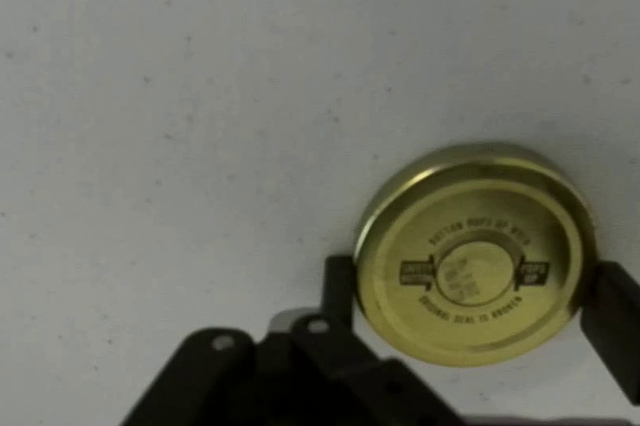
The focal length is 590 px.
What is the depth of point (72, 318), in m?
0.171
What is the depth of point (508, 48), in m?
0.138
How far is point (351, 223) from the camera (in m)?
0.160
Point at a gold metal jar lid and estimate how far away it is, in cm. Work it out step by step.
Position in the image: (477, 239)
Opposite edges: (357, 264), (595, 244)
Size in pixels = √((595 - 357)² + (264 - 244)²) = 239 px
Actual size ≈ 6.4 cm
Distance = focal length × actual size / size in pixels = 590 × 6.4 / 239 = 15.8 cm
